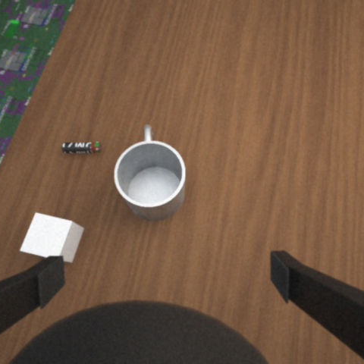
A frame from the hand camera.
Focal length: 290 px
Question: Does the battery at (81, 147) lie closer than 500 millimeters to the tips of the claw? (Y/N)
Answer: Y

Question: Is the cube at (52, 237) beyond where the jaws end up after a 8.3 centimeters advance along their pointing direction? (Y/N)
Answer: Y

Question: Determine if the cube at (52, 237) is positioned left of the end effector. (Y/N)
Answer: Y

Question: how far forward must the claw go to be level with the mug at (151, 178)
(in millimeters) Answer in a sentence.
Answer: Projected onto the approach axis, the distance from the fingertips to the mug at (151, 178) comes to 245 millimeters.

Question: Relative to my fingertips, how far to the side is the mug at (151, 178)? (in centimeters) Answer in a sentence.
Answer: The TCP must translate sideways to align with the mug at (151, 178), by 4 centimeters left.

